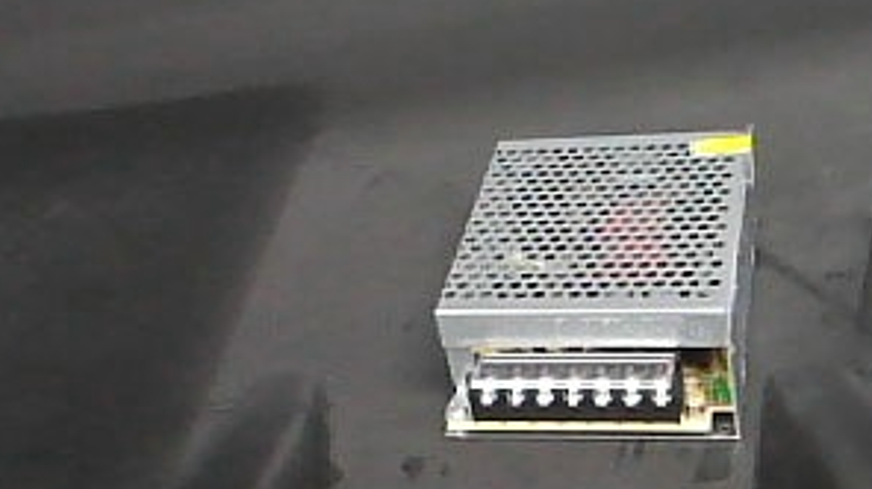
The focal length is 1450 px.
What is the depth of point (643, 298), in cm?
46.1
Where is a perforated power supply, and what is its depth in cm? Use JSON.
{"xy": [596, 290], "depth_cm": 46.9}
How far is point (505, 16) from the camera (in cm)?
75.0
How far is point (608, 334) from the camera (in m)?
0.461
